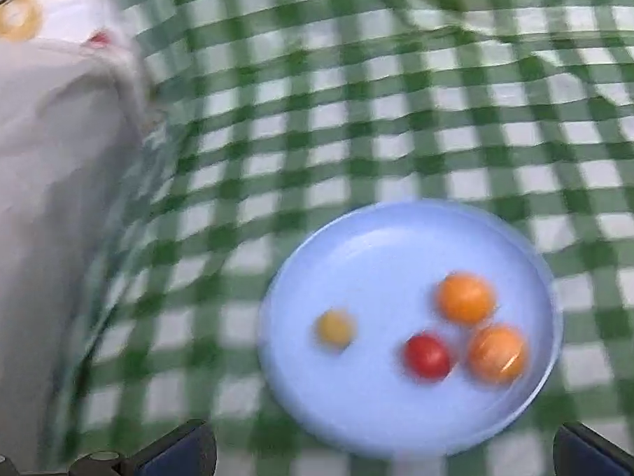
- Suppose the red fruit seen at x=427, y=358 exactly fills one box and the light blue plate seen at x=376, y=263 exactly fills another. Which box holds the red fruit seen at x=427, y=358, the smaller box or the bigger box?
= the smaller box
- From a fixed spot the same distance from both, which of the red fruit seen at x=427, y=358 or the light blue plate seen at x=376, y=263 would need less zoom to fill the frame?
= the light blue plate
